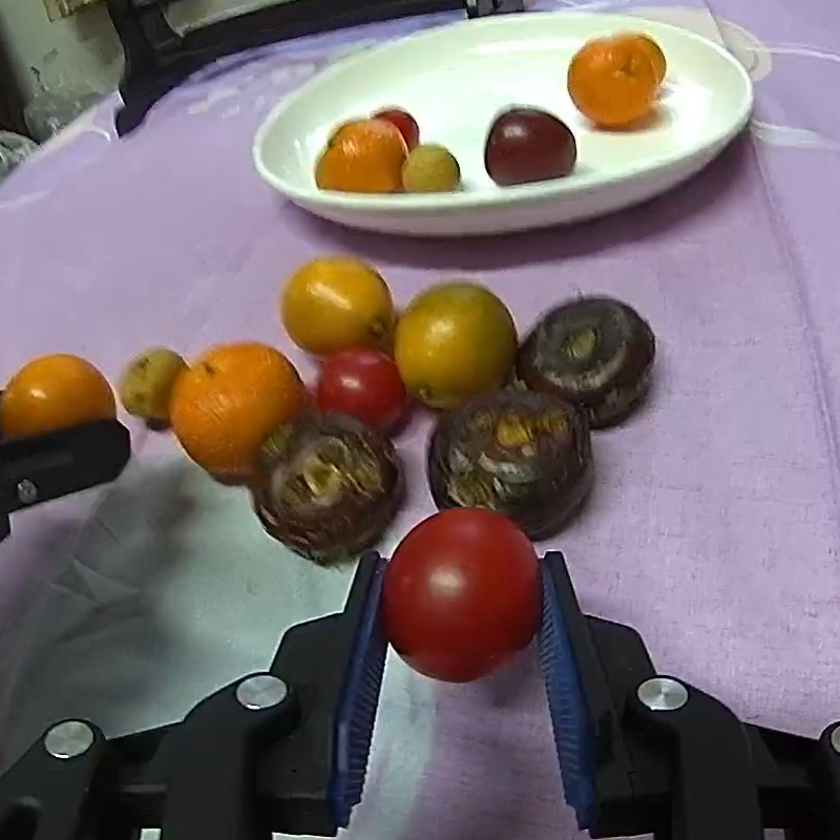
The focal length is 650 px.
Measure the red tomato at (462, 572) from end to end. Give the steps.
Real span ≈ 3.1 cm
Endpoints: (462, 508), (462, 683)
Span in the image = 683 - 508 = 175 px
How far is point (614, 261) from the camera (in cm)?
23.8
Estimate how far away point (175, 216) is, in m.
0.341
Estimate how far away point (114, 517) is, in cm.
20.2
